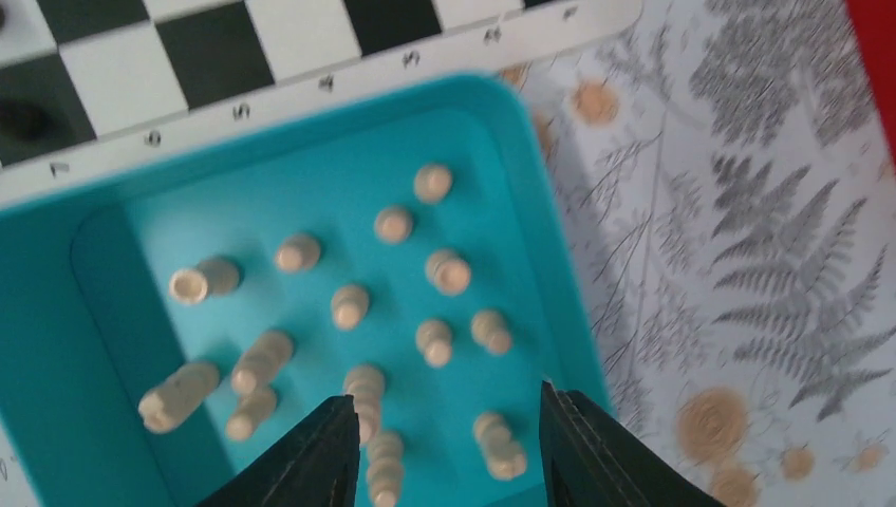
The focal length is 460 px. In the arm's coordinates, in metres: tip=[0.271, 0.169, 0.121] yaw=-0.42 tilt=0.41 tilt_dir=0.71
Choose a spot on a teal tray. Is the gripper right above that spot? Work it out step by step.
Teal tray: pixel (97, 333)
Where the gripper would land: (417, 316)
Gap right in the image ≈ -0.134 m
Gap up in the image ≈ -0.002 m
Image right, in the arm's axes = (cos(yaw), sin(yaw)) = (cos(-0.42), sin(-0.42)) = (0.913, -0.408)
Image up, in the arm's axes = (-sin(yaw), cos(yaw)) = (0.408, 0.913)
Move = gap right × image right + gap up × image up = -0.134 × (0.913, -0.408) + (-0.002) × (0.408, 0.913) = (-0.123, 0.053) m
Target = tip + move = (0.271, 0.169) + (-0.123, 0.053) = (0.148, 0.222) m
Distance to move = √((-0.123)² + 0.053²) = 0.134 m
Lined up (within 0.02 m)? 0.134 ≥ 0.02, so no
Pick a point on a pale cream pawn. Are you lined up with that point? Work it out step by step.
Pale cream pawn: pixel (172, 400)
Where the gripper would land: (417, 316)
Gap right in the image ≈ -0.091 m
Gap up in the image ≈ -0.021 m
Image right, in the arm's axes = (cos(yaw), sin(yaw)) = (cos(-0.42), sin(-0.42)) = (0.913, -0.408)
Image up, in the arm's axes = (-sin(yaw), cos(yaw)) = (0.408, 0.913)
Move = gap right × image right + gap up × image up = -0.091 × (0.913, -0.408) + (-0.021) × (0.408, 0.913) = (-0.092, 0.018) m
Target = tip + move = (0.271, 0.169) + (-0.092, 0.018) = (0.179, 0.187) m
Distance to move = √((-0.092)² + 0.018²) = 0.094 m
Lined up (within 0.02 m)? 0.094 ≥ 0.02, so no
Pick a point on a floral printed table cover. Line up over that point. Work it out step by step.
Floral printed table cover: pixel (707, 120)
Where the gripper would land: (417, 316)
Gap right in the image ≈ 0.140 m
Gap up in the image ≈ 0.089 m
Image right, in the arm's axes = (cos(yaw), sin(yaw)) = (cos(-0.42), sin(-0.42)) = (0.913, -0.408)
Image up, in the arm's axes = (-sin(yaw), cos(yaw)) = (0.408, 0.913)
Move = gap right × image right + gap up × image up = 0.140 × (0.913, -0.408) + 0.089 × (0.408, 0.913) = (0.164, 0.024) m
Target = tip + move = (0.271, 0.169) + (0.164, 0.024) = (0.435, 0.193) m
Distance to move = √(0.164² + 0.024²) = 0.166 m
Lined up before the move (within 0.02 m)? 0.166 ≥ 0.02, so no
